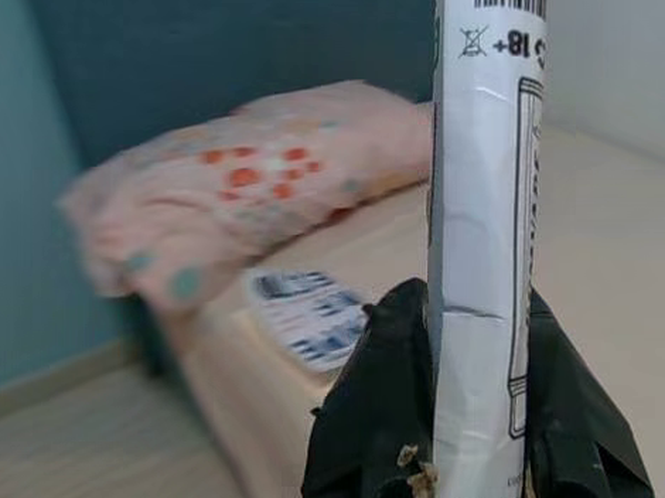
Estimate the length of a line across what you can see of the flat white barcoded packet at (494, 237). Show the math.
Actual size ≈ 1.3 cm
Endpoints: (430, 235), (534, 239)
Size in pixels = √((534 − 430)² + (239 − 235)²) = 104 px
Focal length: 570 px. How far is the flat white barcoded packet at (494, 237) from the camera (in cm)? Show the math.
Depth = focal length × actual size ÷ size in pixels = 570 × 1.3 ÷ 104 = 7.1 cm
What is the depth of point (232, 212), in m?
0.796
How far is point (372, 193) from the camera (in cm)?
94.5
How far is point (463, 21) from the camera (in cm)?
7.0
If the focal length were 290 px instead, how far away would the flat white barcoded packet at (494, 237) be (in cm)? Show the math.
Depth = focal length × actual size ÷ size in pixels = 290 × 1.3 ÷ 104 = 3.6 cm
